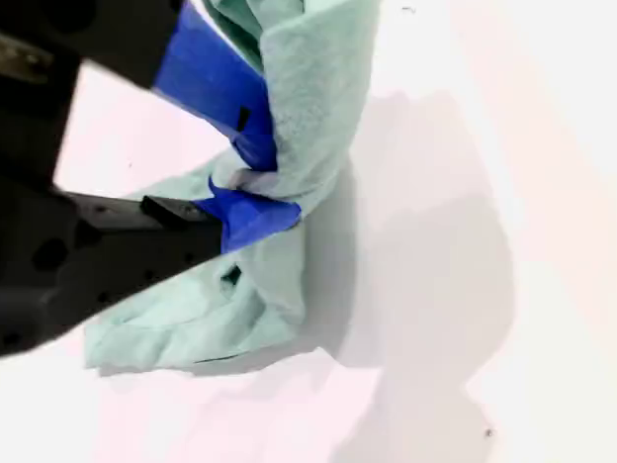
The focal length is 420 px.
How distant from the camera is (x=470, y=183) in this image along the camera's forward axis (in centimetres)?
18.0

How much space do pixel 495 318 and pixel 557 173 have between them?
66 mm

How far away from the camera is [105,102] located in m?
0.391

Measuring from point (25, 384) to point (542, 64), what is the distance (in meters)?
0.363

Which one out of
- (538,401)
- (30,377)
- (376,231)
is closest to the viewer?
(538,401)

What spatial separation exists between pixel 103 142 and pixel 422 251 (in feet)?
0.984

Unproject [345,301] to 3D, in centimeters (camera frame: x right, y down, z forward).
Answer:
(1.7, 3.5, 19.3)

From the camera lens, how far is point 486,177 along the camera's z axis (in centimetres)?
17.7

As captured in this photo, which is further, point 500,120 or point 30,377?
point 30,377

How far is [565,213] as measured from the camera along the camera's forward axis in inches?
6.15

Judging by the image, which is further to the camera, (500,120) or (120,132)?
(120,132)

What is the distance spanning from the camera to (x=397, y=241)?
0.188m

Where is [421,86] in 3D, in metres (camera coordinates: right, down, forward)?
(0.057, -0.081, 0.211)

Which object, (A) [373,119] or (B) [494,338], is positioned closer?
(B) [494,338]

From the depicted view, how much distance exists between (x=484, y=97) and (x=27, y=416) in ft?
1.105

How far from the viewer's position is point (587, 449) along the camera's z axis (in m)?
0.131

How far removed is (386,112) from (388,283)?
0.325 ft

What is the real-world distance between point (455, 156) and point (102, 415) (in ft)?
0.798

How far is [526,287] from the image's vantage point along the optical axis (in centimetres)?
15.5

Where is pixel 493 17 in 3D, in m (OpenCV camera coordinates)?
(0.090, -0.114, 0.203)

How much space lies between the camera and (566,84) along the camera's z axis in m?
0.173

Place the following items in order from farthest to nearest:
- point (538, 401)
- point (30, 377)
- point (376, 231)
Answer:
point (30, 377)
point (376, 231)
point (538, 401)

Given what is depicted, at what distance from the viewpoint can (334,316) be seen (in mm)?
193
